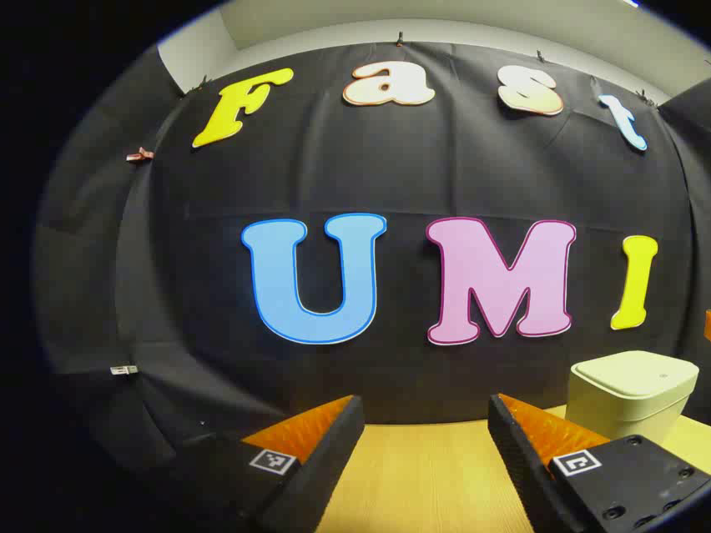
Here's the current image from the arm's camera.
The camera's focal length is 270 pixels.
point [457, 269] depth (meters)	0.535
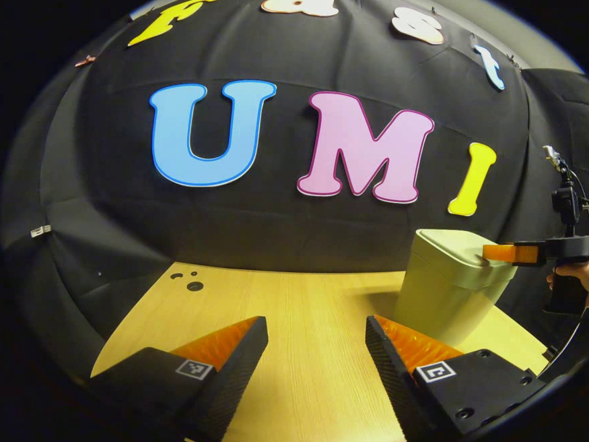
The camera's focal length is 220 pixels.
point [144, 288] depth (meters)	0.568
